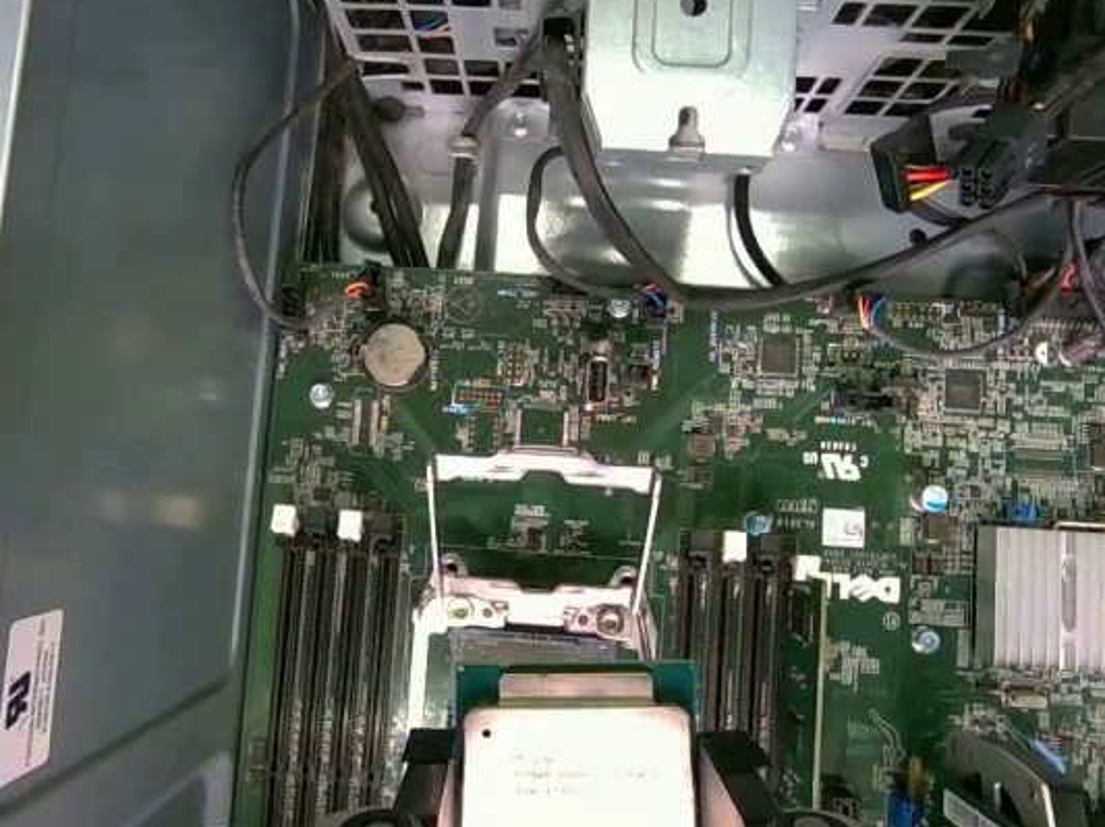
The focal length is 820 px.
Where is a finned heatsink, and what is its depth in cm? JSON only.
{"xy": [1058, 597], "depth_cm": 24.1}
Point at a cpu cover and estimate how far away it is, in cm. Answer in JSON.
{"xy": [540, 465], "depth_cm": 25.8}
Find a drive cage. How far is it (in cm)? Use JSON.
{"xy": [681, 27], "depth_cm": 18.9}
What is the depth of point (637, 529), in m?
0.259
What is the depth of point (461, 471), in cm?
25.9
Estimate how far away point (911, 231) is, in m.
0.278
